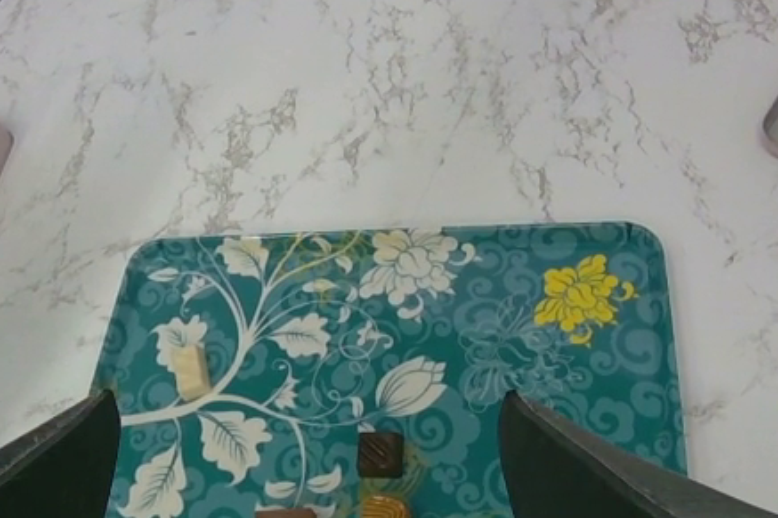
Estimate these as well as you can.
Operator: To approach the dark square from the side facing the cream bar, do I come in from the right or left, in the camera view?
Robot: left
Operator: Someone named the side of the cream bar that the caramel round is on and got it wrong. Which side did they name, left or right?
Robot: left
